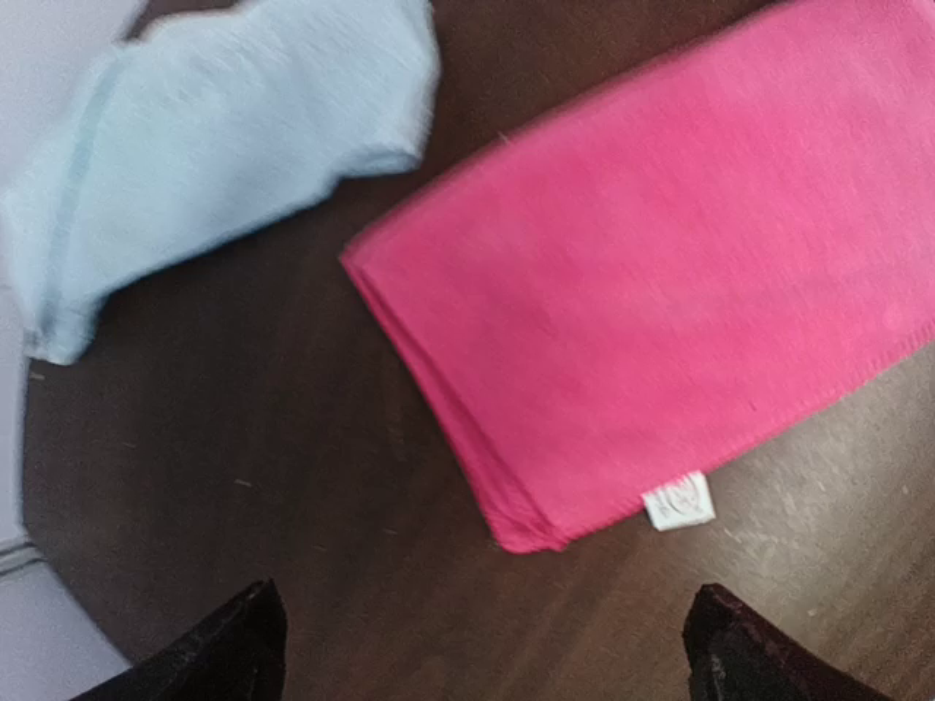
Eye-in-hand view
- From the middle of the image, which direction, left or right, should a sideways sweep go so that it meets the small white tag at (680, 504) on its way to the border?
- right
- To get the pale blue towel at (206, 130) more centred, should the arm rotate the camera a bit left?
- yes
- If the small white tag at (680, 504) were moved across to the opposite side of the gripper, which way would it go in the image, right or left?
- left
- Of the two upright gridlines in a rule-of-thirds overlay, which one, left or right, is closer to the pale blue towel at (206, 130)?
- left
